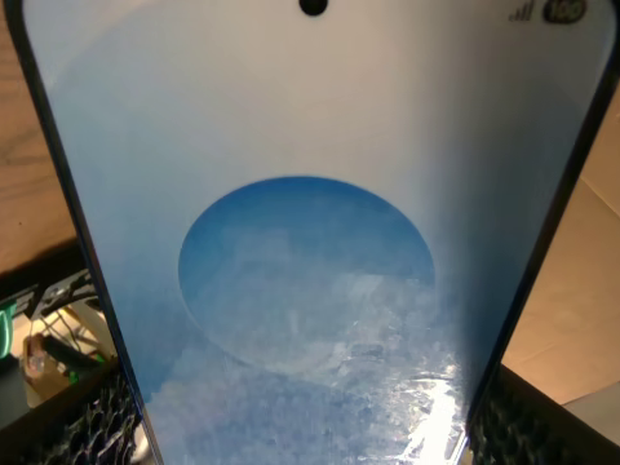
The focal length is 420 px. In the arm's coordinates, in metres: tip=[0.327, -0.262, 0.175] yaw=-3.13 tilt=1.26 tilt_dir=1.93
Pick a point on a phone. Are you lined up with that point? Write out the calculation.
Phone: at (319, 150)
Where the gripper would land if lowered straight down: (305, 381)
Gap right in the image: about 0.035 m
Gap up in the image: about 0.032 m
Image right, in the arm's axes = (cos(yaw), sin(yaw)) = (cos(-3.13), sin(-3.13)) = (-1.000, -0.012)
Image up, in the arm's axes = (-sin(yaw), cos(yaw)) = (0.012, -1.000)
Move = gap right * image right + gap up * image up = 0.035 * (-1.000, -0.012) + 0.032 * (0.012, -1.000) = (-0.035, -0.032) m
Goal = tip + move = (0.327, -0.262) + (-0.035, -0.032) = (0.292, -0.294) m
Distance to move = sqrt((-0.035)^2 + (-0.032)^2) = 0.047 m
Lined up (within 0.02 m)? 0.047 >= 0.02, so no
